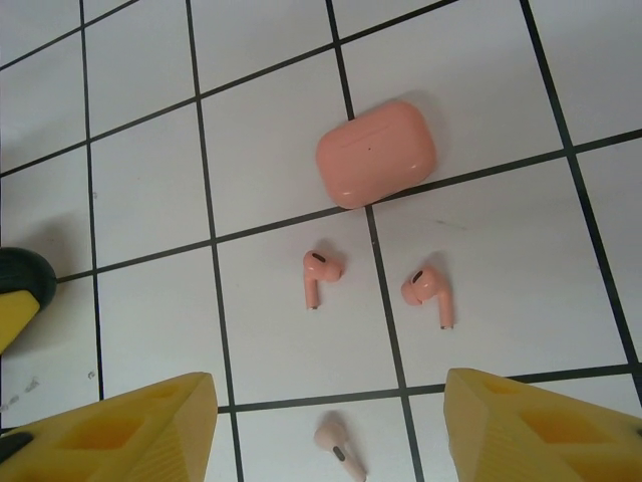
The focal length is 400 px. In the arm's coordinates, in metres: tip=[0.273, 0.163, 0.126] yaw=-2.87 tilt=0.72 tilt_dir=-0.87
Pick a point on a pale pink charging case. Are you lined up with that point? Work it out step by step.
Pale pink charging case: pixel (379, 155)
Spot straight below the gripper: (408, 351)
Offset right in the picture ≈ -0.004 m
Offset up in the picture ≈ 0.096 m
Picture right, in the arm's axes = (cos(yaw), sin(yaw)) = (cos(-2.87), sin(-2.87)) = (-0.963, -0.268)
Picture up, in the arm's axes = (-sin(yaw), cos(yaw)) = (0.268, -0.963)
Move = offset right × picture right + offset up × picture up = -0.004 × (-0.963, -0.268) + 0.096 × (0.268, -0.963) = (0.030, -0.091) m
Target = tip + move = (0.273, 0.163) + (0.030, -0.091) = (0.303, 0.072) m
Length of the move = √(0.030² + (-0.091)²) = 0.096 m
Lined up (within 0.02 m)? 0.096 ≥ 0.02, so no
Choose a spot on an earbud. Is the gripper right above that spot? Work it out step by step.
Earbud: pixel (319, 268)
Spot straight below the gripper: (408, 351)
Offset right in the picture ≈ -0.041 m
Offset up in the picture ≈ 0.043 m
Picture right, in the arm's axes = (cos(yaw), sin(yaw)) = (cos(-2.87), sin(-2.87)) = (-0.963, -0.268)
Picture up, in the arm's axes = (-sin(yaw), cos(yaw)) = (0.268, -0.963)
Move = offset right × picture right + offset up × picture up = -0.041 × (-0.963, -0.268) + 0.043 × (0.268, -0.963) = (0.051, -0.030) m
Target = tip + move = (0.273, 0.163) + (0.051, -0.030) = (0.324, 0.133) m
Length of the move = √(0.051² + (-0.030)²) = 0.059 m
Lined up (within 0.02 m)? 0.059 ≥ 0.02, so no
